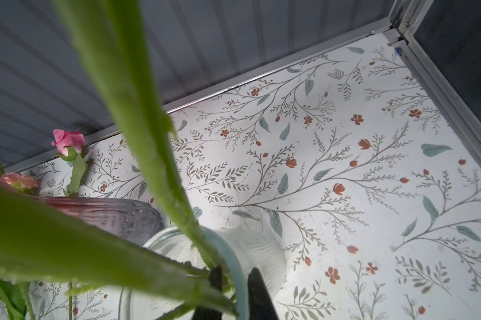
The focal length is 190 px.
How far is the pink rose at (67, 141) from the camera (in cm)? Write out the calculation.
Actual span ≈ 4.6 cm
Opposite edges: (66, 156), (69, 132)
Span in pixels = √((69 - 66)² + (156 - 132)²) = 24 px
Distance from the camera = focal length · actual span / span in pixels = 190 · 4.6 / 24 = 36.4 cm
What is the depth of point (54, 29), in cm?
27.3
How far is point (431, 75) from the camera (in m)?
0.310
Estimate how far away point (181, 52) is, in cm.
34.1
